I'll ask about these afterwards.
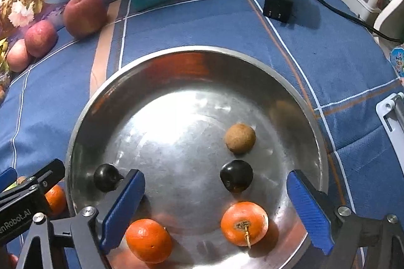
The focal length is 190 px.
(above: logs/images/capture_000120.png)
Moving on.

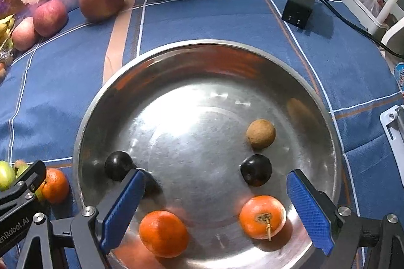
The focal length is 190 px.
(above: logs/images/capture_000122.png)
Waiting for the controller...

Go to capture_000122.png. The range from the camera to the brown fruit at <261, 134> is 15.4 centimeters.
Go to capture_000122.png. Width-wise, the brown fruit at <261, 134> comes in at 2.6 centimeters.
